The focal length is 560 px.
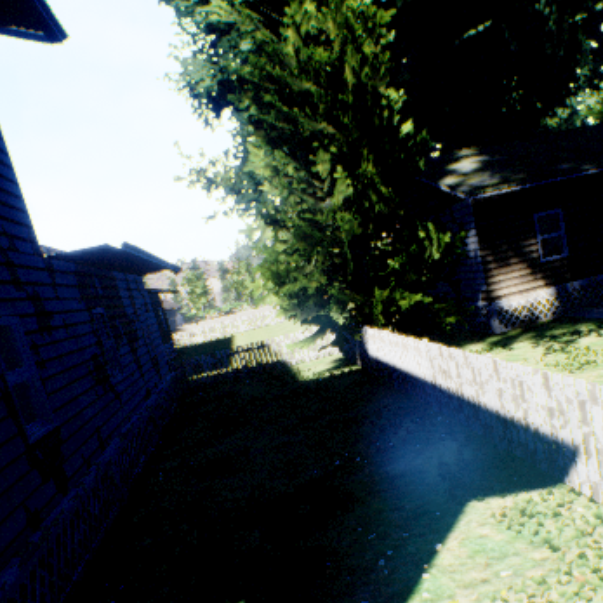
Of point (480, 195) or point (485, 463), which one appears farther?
point (480, 195)

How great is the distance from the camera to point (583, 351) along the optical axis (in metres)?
12.5

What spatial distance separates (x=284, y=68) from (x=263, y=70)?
2.85 feet

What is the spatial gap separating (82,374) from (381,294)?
26.2 feet

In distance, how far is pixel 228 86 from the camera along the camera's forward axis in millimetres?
53743

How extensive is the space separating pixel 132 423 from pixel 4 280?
4.88m

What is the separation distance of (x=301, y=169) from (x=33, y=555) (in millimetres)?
12756

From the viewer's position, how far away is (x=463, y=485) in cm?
698

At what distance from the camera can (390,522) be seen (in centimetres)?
662

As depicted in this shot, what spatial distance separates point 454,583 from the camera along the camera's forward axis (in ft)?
16.3

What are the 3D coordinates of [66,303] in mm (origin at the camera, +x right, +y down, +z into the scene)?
(-4089, 126, 10509)

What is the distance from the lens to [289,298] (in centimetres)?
1713

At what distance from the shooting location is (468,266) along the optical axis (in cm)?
1910

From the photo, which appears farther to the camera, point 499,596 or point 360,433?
point 360,433

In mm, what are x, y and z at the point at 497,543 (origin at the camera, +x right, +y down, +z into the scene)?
(2113, 2595, 5470)

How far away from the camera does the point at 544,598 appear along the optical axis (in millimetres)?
4377

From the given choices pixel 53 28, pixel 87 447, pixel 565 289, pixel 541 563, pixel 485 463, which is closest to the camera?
pixel 541 563

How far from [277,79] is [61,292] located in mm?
8661

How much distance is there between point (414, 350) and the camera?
11.5 m

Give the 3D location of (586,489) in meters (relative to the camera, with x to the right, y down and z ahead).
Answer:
(3.26, 2.14, 5.79)

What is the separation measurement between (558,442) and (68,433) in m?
6.92

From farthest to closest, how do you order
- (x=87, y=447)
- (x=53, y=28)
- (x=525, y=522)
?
(x=53, y=28) → (x=87, y=447) → (x=525, y=522)

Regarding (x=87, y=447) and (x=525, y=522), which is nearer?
(x=525, y=522)
